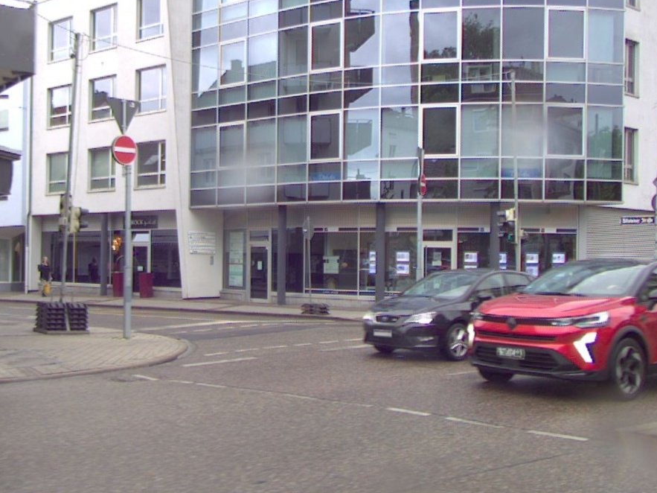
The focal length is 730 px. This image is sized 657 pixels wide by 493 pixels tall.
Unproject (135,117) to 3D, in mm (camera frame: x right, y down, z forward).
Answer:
(-8101, -5222, 29972)

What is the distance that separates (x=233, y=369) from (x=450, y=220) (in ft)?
54.8

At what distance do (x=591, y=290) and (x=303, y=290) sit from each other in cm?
1791

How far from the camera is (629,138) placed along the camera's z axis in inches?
1137

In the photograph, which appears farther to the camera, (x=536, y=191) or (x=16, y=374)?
(x=536, y=191)

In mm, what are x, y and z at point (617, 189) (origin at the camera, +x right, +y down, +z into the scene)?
(9932, -1926, 28043)

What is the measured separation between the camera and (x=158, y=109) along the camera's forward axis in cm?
2934

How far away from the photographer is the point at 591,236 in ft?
89.5

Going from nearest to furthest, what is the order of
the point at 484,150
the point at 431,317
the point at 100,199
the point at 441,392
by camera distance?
the point at 441,392, the point at 431,317, the point at 484,150, the point at 100,199

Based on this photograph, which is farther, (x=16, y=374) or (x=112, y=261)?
(x=112, y=261)

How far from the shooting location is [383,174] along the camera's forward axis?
25.1 meters

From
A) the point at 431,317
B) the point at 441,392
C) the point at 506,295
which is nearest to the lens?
the point at 441,392

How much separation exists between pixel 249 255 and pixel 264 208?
1.85 m

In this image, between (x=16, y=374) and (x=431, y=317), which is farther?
(x=431, y=317)

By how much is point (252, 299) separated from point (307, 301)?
373 cm

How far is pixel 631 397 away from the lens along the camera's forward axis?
8.61 m

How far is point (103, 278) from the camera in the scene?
31117 mm

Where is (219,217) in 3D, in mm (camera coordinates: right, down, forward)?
(-4461, -1154, 29523)

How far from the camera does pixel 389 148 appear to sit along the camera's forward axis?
25.3 metres

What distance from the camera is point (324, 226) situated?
1063 inches

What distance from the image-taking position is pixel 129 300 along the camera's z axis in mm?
26721

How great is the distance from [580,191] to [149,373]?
1901 centimetres

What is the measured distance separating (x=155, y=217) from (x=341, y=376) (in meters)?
21.9
